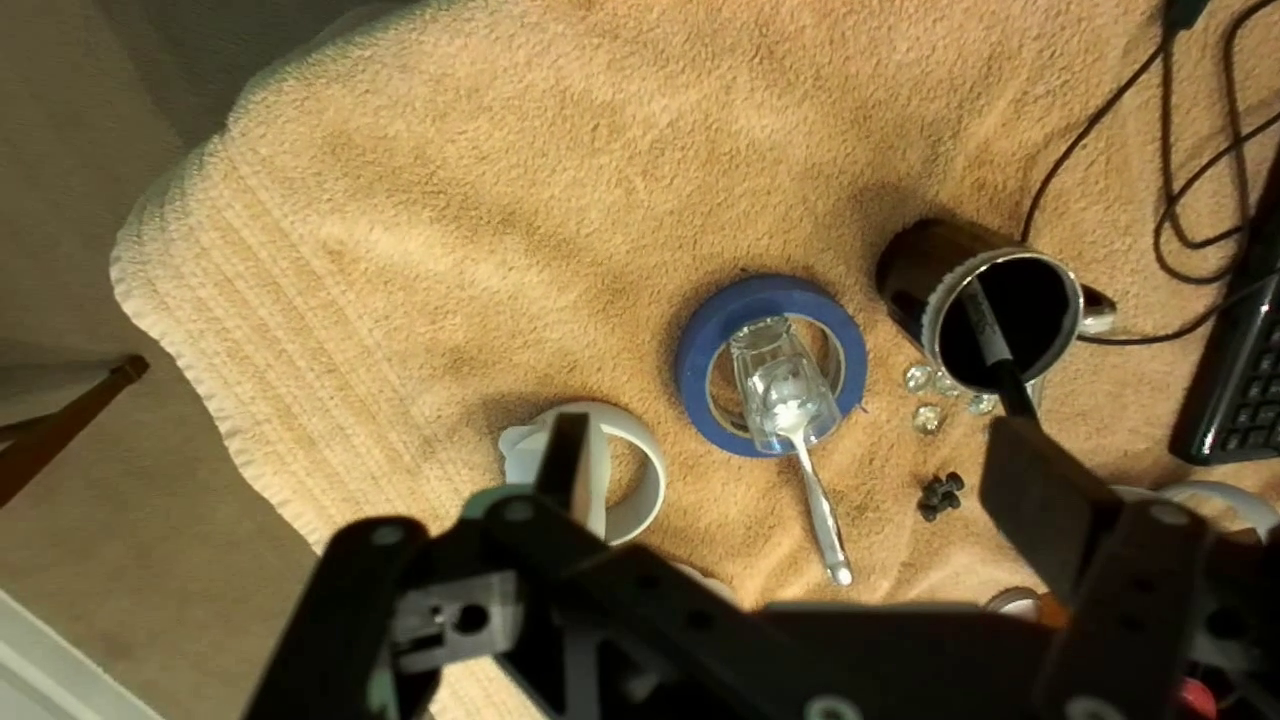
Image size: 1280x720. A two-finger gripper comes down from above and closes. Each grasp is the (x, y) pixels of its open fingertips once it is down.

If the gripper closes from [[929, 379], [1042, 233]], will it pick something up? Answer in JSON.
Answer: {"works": true}

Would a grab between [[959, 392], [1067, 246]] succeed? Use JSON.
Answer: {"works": true}

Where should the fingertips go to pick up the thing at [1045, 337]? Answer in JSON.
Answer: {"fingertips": [[933, 383], [1054, 240]]}

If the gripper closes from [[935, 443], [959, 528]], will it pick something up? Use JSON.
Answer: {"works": true}

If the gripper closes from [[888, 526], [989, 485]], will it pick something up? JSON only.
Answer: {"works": true}

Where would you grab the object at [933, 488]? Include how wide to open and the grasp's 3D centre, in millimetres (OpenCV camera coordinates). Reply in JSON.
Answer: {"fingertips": [[901, 522], [965, 457]], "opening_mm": 60, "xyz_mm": [191, 84, 487]}

